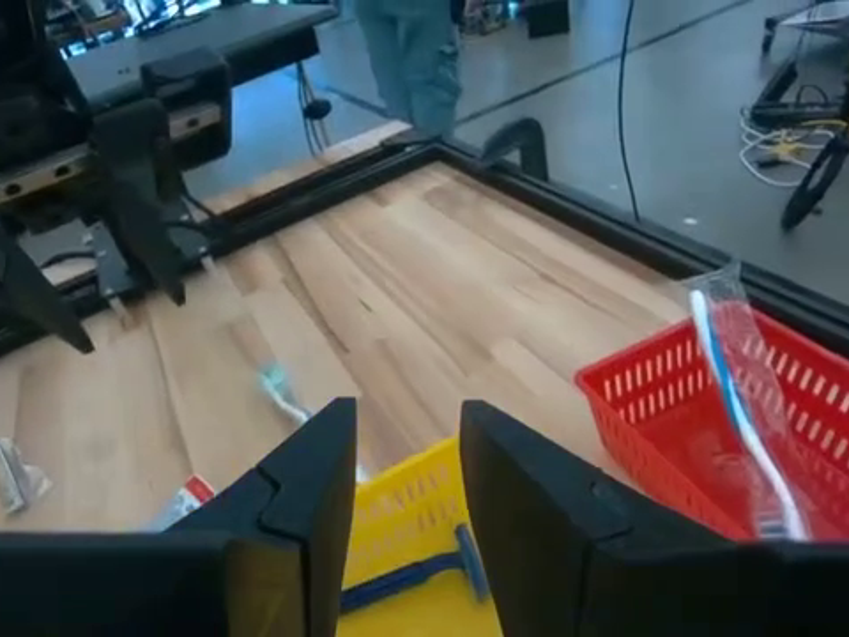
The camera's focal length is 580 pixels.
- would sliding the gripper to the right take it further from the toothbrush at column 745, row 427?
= no
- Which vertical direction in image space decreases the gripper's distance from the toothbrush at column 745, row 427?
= down
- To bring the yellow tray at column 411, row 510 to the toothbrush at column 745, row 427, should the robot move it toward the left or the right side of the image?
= right
